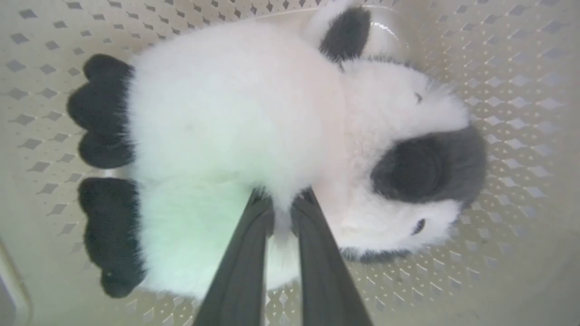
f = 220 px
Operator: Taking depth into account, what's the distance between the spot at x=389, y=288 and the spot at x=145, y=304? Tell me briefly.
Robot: The spot at x=145, y=304 lies at a distance from the spot at x=389, y=288 of about 16.6 cm.
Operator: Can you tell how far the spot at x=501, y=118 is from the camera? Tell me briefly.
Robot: The spot at x=501, y=118 appears at a camera distance of 13.2 cm.
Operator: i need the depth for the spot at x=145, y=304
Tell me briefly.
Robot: The spot at x=145, y=304 has a depth from the camera of 14.3 cm.
